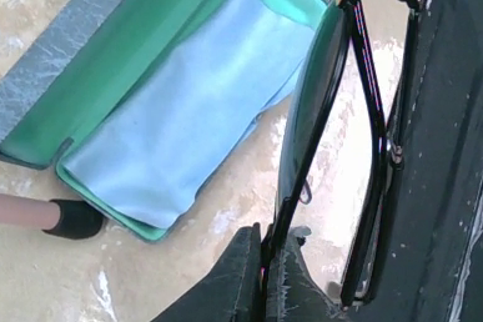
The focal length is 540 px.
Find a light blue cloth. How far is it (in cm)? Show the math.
Pixel: (146, 161)
Endpoints: (106, 204), (288, 19)
Apparent size = √((288 - 106)² + (204 - 19)²) = 260 px
Actual size ≈ 13.8 cm
Depth = focal length · actual size / apparent size = 540 · 13.8 / 260 = 28.7 cm
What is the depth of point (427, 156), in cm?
30.7
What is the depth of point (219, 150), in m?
0.28
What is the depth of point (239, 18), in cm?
29.4
